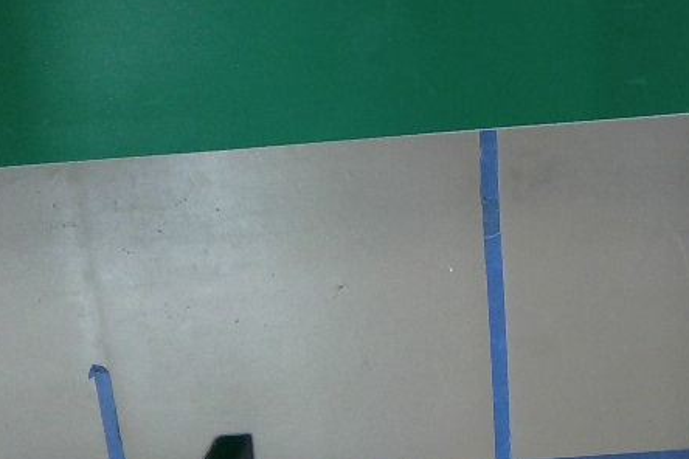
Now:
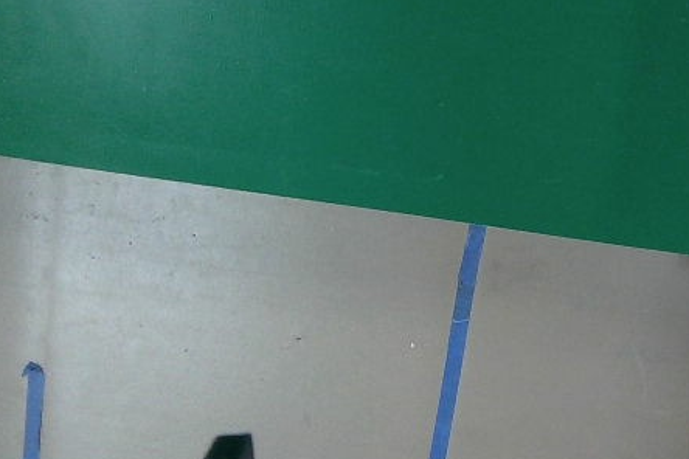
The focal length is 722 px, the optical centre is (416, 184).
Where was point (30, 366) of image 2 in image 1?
[94, 369]
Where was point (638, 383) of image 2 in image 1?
[679, 258]
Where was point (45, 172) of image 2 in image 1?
[63, 180]
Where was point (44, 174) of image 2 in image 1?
[62, 182]
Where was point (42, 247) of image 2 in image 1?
[78, 253]
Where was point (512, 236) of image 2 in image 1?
[524, 141]
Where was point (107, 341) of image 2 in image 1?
[161, 329]
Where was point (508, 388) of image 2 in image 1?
[552, 291]
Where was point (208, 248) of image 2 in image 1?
[234, 219]
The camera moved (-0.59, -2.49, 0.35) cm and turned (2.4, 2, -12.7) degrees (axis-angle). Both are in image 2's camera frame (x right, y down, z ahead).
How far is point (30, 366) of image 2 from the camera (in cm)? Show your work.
In image 1: (94, 369)
Lens distortion: small
Without the rotation = (94, 369) rotated by (-2.4, -2, 12.7) degrees = (23, 324)
Disparity in y = 324 − 366 = -42 px
Pixels from centre = 324 − 184 = 140 px
Depth = (focal length × move down − pixels from centre × move ahead) / disparity = (722 × (-2.49) − 140 × 0.35) / (-42) = (-1797.78 − 49) / (-42) = -1846.78 / (-42) = 44.0 cm
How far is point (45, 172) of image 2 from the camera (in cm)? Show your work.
In image 1: (63, 180)
Lens distortion: small
Without the rotation = (63, 180) rotated by (-2.4, -2, 12.7) degrees = (38, 129)
Disparity in y = 129 − 172 = -43 px
Pixels from centre = 129 − 184 = -55 px
Depth = (focal length × move down − pixels from centre × move ahead) / disparity = (722 × (-2.49) − (-55) × 0.35) / (-43) = (-1797.78 − (-19.25)) / (-43) = -1778.53 / (-43) = 41.4 cm
